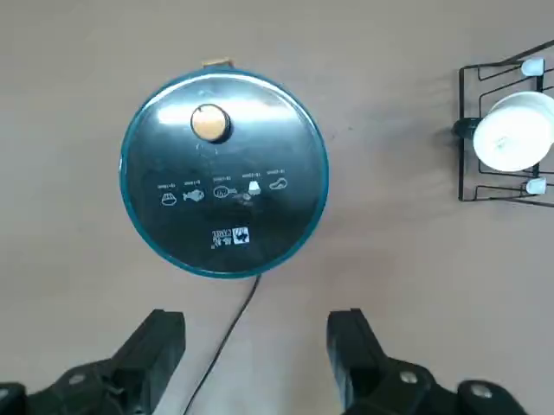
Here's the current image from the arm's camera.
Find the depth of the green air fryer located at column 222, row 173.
About 0.330 metres.
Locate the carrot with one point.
Not in this picture.
